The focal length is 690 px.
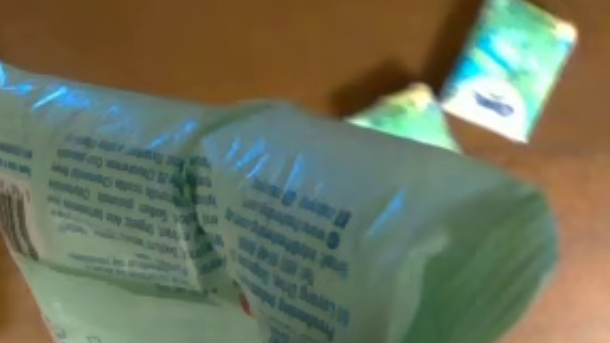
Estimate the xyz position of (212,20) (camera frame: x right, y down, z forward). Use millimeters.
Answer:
(-58, -96, 436)

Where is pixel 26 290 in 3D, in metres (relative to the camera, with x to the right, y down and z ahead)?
(-0.180, 0.077, 0.462)

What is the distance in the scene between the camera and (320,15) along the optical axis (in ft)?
1.402

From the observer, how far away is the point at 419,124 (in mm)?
407

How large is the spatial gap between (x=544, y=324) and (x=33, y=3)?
1.258ft

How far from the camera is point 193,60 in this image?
43.9cm

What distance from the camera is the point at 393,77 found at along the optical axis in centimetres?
42.5

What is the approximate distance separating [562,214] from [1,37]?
1.229 feet

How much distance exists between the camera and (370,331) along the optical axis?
0.070m

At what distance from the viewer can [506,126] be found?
1.283 feet

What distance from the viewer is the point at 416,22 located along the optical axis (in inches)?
16.57

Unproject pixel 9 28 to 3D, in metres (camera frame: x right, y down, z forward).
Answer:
(-0.192, -0.094, 0.452)

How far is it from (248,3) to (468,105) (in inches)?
5.96

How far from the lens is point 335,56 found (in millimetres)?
428

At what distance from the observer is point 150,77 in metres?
0.443
